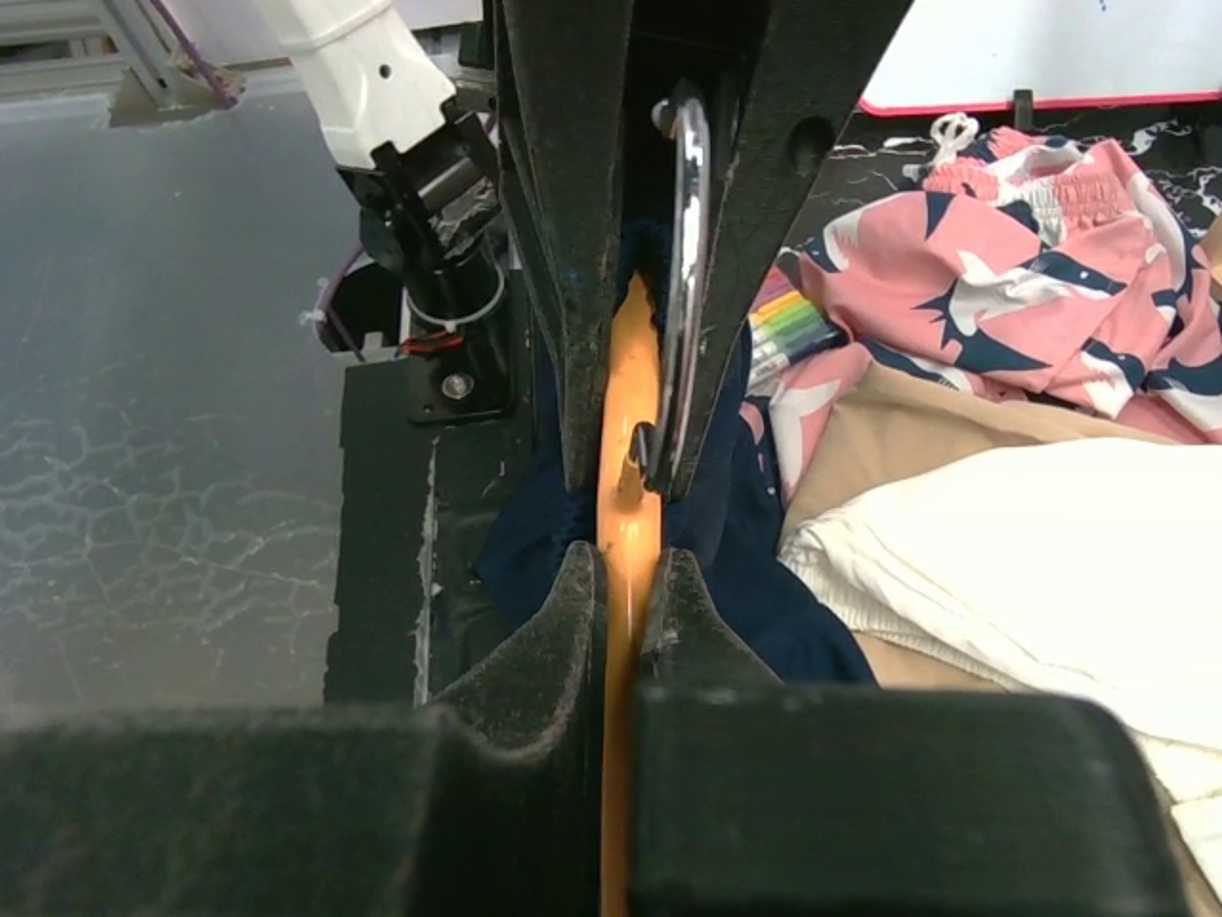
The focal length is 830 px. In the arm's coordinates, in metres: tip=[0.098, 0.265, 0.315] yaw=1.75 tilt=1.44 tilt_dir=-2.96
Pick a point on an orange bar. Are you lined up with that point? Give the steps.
Orange bar: at (629, 507)
Going straight down, the gripper lands at: (689, 835)
Error right in the image ≈ -0.001 m
Error up in the image ≈ 0.006 m
Image right, in the arm's axes = (cos(yaw), sin(yaw)) = (cos(1.75), sin(1.75)) = (-0.178, 0.984)
Image up, in the arm's axes = (-sin(yaw), cos(yaw)) = (-0.984, -0.178)
Move = error right × image right + error up × image up = -0.001 × (-0.178, 0.984) + 0.006 × (-0.984, -0.178) = (-0.006, -0.002) m
Goal = tip + move = (0.098, 0.265) + (-0.006, -0.002) = (0.092, 0.263) m
Length of the move = √((-0.006)² + (-0.002)²) = 0.006 m
Lined up (within 0.02 m)? 0.006 < 0.02, so yes
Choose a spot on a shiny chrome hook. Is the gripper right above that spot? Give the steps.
Shiny chrome hook: at (678, 113)
Going straight down, the gripper lands at: (689, 835)
Error right in the image ≈ 0.010 m
Error up in the image ≈ 0.061 m
Image right, in the arm's axes = (cos(yaw), sin(yaw)) = (cos(1.75), sin(1.75)) = (-0.178, 0.984)
Image up, in the arm's axes = (-sin(yaw), cos(yaw)) = (-0.984, -0.178)
Move = error right × image right + error up × image up = 0.010 × (-0.178, 0.984) + 0.061 × (-0.984, -0.178) = (-0.062, -0.001) m
Goal = tip + move = (0.098, 0.265) + (-0.062, -0.001) = (0.036, 0.264) m
Length of the move = √((-0.062)² + (-0.001)²) = 0.062 m
Lined up (within 0.02 m)? 0.062 ≥ 0.02, so no
